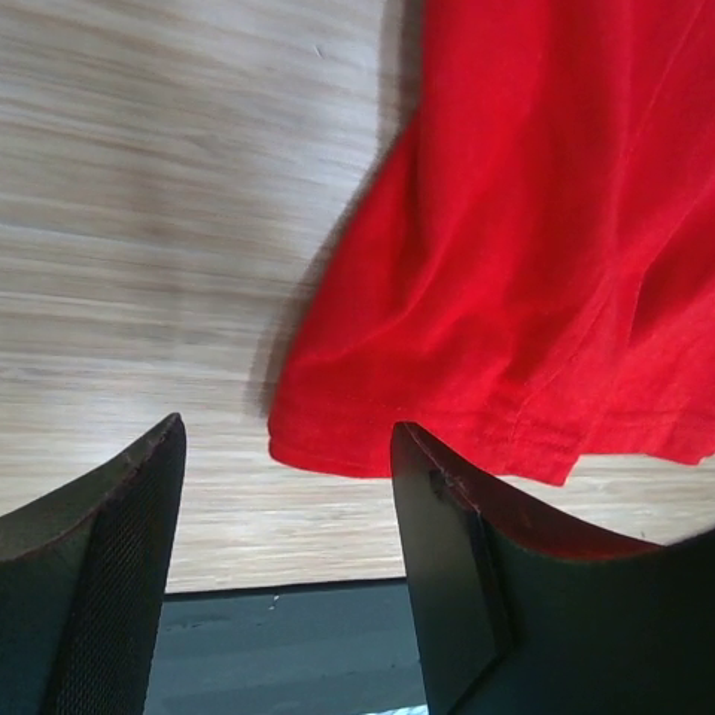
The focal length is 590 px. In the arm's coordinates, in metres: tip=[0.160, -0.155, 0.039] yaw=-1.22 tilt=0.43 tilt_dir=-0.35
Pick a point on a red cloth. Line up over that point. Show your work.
Red cloth: at (550, 289)
Spot straight below the gripper: (262, 366)
Offset right in the image ≈ 0.084 m
Offset up in the image ≈ 0.023 m
Image right, in the arm's axes = (cos(yaw), sin(yaw)) = (cos(-1.22), sin(-1.22)) = (0.344, -0.939)
Image up, in the arm's axes = (-sin(yaw), cos(yaw)) = (0.939, 0.344)
Move = offset right × image right + offset up × image up = 0.084 × (0.344, -0.939) + 0.023 × (0.939, 0.344) = (0.050, -0.071) m
Target = tip + move = (0.160, -0.155) + (0.050, -0.071) = (0.210, -0.226) m
Distance to move = √(0.050² + (-0.071)²) = 0.087 m
Lined up already (within 0.02 m)? 0.087 ≥ 0.02, so no
